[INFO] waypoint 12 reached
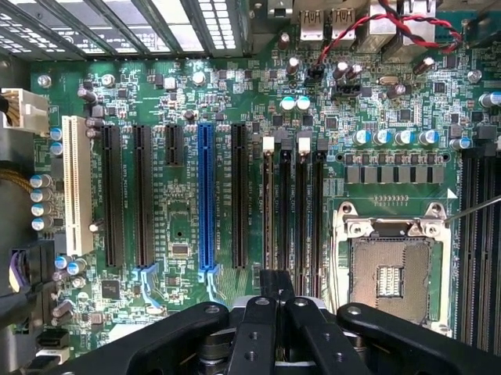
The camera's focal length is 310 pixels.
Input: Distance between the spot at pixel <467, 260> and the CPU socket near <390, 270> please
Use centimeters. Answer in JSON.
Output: {"estimate_cm": 4.9}
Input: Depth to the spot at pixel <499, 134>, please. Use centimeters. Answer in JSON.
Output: {"estimate_cm": 18.9}
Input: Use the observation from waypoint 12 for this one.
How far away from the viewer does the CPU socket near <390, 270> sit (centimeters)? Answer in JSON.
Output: {"estimate_cm": 19.5}
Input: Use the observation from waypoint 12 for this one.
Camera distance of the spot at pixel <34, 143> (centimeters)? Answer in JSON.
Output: {"estimate_cm": 19.9}
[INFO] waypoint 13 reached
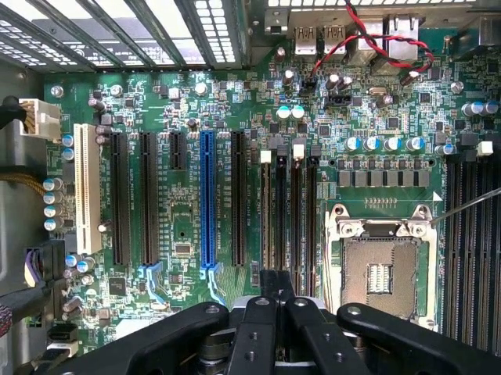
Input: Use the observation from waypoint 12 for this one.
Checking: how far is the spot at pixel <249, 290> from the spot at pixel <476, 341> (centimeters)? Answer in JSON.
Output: {"estimate_cm": 14.9}
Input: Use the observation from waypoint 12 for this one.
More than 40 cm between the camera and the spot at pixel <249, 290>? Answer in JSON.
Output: {"estimate": false}
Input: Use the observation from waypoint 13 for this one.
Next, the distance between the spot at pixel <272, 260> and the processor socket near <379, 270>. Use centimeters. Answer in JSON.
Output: {"estimate_cm": 7.3}
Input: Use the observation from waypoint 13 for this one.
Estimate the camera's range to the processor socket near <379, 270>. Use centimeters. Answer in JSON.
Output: {"estimate_cm": 20.8}
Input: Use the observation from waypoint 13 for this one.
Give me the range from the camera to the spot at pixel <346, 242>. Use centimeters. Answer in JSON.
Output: {"estimate_cm": 20.6}
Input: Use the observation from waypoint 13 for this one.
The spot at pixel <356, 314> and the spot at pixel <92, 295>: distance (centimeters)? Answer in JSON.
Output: {"estimate_cm": 19.1}
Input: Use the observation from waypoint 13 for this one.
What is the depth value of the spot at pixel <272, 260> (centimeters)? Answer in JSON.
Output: {"estimate_cm": 20.9}
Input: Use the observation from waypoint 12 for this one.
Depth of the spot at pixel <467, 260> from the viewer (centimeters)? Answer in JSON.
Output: {"estimate_cm": 19.2}
